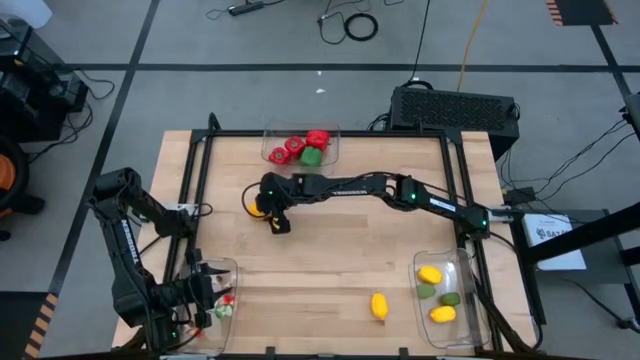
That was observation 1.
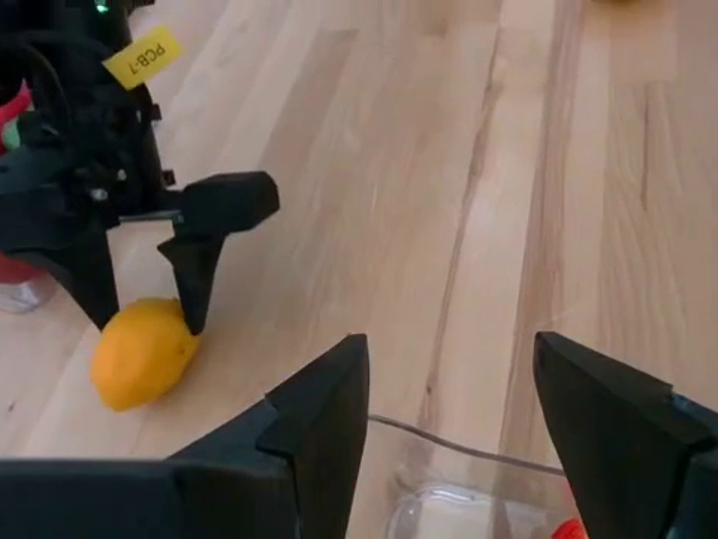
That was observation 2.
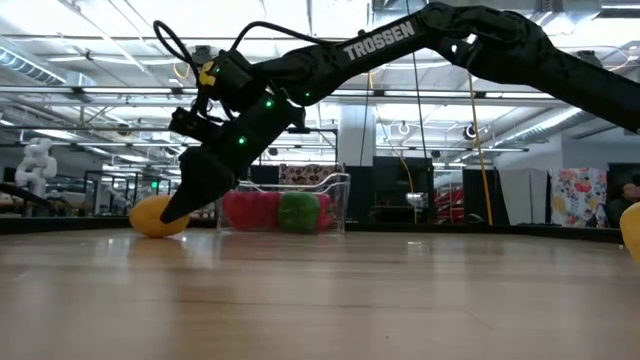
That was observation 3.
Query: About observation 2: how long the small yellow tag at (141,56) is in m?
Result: 0.039 m end to end.
